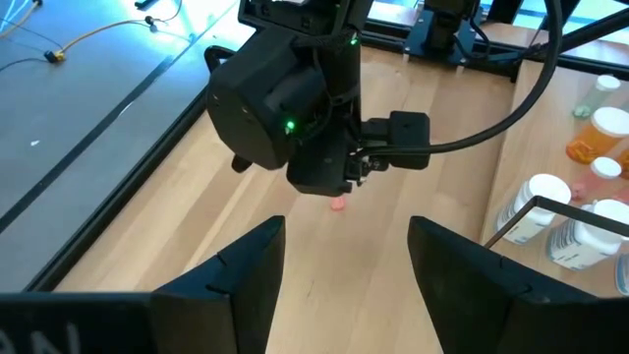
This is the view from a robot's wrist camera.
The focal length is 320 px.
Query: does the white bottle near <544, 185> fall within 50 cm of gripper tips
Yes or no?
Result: Yes.
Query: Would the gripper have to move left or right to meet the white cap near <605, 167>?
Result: right
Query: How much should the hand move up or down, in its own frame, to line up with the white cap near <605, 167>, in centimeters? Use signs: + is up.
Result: -5.3
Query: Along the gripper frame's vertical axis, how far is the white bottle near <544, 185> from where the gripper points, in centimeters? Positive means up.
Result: -6.0
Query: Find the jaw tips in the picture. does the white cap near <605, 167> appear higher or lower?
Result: Higher.
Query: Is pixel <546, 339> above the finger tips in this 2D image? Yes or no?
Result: No.
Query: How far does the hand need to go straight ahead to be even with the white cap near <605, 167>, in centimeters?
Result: 24.5
